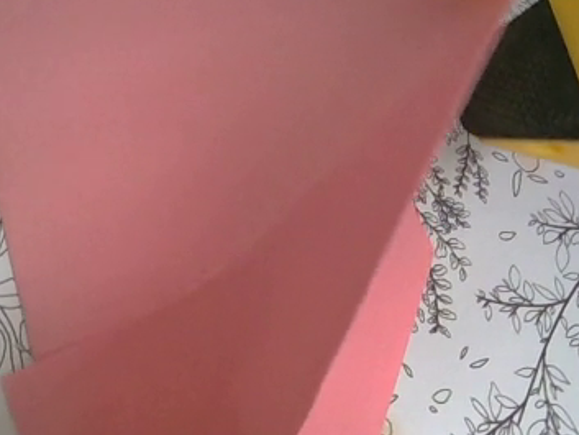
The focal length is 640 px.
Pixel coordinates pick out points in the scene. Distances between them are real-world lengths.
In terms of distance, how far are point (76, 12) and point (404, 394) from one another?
0.332 ft

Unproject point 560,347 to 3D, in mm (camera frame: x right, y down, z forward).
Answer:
(66, 32, 164)

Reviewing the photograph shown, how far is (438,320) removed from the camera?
151mm

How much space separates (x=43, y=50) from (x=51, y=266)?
39 millimetres

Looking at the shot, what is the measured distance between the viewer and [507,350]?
15.6 centimetres

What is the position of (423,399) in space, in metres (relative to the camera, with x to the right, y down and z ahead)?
(0.029, 0.040, 0.140)

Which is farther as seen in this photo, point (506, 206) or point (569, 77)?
point (506, 206)

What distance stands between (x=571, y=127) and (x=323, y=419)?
6.8cm

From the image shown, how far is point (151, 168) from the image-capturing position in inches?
4.23

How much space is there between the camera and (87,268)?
0.11 meters

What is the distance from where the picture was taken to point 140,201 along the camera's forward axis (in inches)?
4.23

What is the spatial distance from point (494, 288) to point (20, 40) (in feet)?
0.40

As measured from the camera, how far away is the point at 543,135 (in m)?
0.12

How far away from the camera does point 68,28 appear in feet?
0.37

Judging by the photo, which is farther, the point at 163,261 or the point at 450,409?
the point at 450,409

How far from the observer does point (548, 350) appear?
0.531ft
